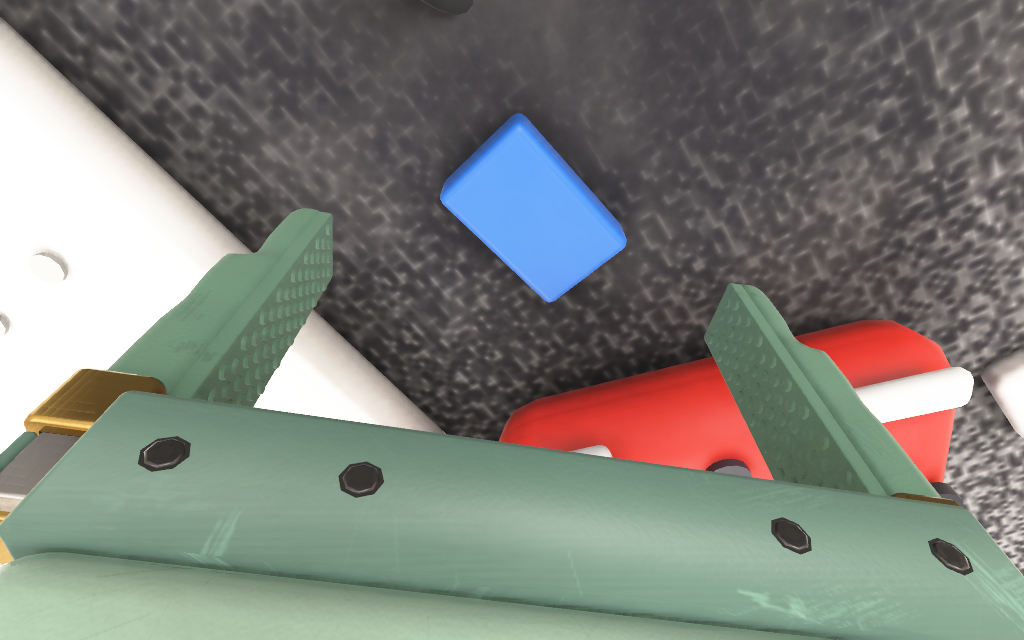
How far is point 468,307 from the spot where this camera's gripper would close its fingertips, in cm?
6.0

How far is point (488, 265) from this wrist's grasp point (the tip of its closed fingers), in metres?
0.05

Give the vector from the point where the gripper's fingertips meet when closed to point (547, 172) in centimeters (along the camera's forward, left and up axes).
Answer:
(1.0, -0.6, 3.3)

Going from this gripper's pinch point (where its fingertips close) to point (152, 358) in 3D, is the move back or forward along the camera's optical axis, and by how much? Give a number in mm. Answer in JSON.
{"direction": "back", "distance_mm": 67}

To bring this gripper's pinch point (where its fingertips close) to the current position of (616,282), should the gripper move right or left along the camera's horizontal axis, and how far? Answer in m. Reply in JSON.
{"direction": "right", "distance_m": 0.034}

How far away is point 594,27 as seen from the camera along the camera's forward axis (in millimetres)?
154

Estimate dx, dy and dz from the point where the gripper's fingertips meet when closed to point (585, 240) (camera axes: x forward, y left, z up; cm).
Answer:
(2.3, -1.9, 1.4)

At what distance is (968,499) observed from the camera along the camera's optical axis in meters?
0.27

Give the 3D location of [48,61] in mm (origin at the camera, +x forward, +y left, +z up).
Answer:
(161, 140, 78)

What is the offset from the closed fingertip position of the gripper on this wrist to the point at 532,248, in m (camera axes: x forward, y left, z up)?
(0.024, -0.002, 0.012)

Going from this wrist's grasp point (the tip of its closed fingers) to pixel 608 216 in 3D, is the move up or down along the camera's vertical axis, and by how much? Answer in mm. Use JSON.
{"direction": "up", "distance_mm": 22}

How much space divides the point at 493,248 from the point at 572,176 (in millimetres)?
34

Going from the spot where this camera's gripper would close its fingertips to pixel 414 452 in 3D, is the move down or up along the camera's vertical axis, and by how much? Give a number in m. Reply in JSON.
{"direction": "down", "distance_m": 0.027}

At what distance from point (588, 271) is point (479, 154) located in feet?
0.17

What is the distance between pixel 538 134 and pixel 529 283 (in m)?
0.05

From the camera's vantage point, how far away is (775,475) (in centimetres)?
11.6

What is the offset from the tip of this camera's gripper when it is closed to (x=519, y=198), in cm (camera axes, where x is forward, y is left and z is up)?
(1.5, 0.3, 2.6)

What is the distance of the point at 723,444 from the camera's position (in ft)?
0.60

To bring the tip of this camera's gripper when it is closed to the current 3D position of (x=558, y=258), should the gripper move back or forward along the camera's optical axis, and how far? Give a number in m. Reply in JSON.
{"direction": "forward", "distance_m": 0.026}

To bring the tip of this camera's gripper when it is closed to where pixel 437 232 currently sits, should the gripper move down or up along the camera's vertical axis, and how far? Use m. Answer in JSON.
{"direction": "up", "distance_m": 0.020}
